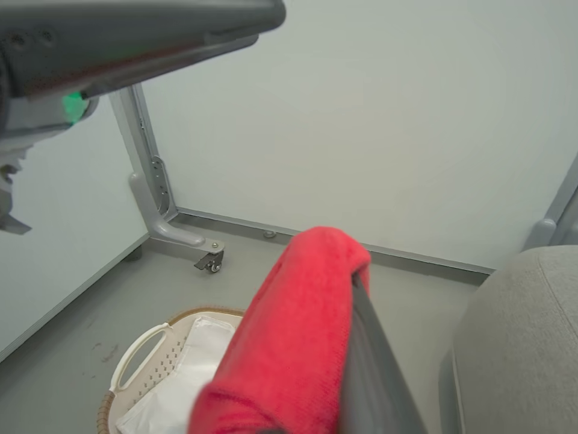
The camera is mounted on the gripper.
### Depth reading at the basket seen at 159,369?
About 48.3 cm.

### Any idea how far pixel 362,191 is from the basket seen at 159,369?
About 52.4 cm.

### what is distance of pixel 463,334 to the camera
About 43.3 cm.

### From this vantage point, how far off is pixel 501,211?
About 59.1 cm.

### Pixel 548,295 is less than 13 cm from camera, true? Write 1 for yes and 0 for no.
0

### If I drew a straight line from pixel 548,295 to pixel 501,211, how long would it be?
About 35.0 cm.

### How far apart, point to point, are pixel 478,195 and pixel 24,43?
About 69.7 cm.

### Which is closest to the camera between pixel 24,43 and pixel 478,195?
Pixel 24,43.

